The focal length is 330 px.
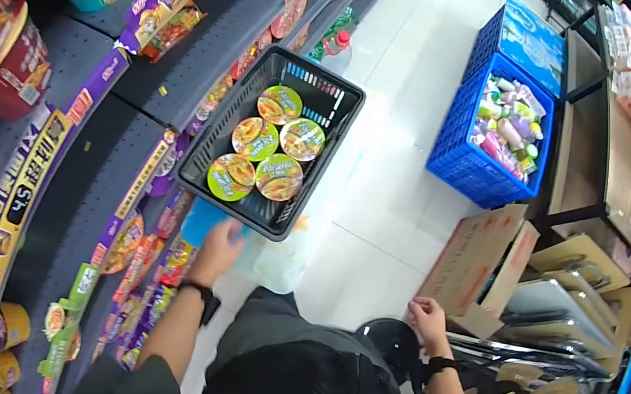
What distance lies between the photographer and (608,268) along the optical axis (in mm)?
1135

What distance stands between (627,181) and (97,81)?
64.35 inches

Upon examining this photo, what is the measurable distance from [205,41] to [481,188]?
1421 mm

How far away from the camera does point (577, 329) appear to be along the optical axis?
1.064 metres

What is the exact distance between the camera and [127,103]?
23.58 inches

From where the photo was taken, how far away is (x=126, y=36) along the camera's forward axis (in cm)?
32.5

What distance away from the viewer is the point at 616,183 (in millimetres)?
895

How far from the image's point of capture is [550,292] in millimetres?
1067

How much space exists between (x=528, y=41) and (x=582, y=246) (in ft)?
3.931

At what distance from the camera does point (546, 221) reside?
4.094 ft

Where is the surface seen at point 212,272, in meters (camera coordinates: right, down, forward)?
(-0.194, 0.141, 0.595)

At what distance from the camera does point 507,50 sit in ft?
4.821

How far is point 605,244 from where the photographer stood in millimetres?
1121

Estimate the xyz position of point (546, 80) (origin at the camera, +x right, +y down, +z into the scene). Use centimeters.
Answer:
(129.7, -67.7, 146.5)

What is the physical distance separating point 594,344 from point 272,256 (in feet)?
4.963

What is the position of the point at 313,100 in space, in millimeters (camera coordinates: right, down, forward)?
(-9, -306, 1023)

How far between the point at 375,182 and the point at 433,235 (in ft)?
1.314
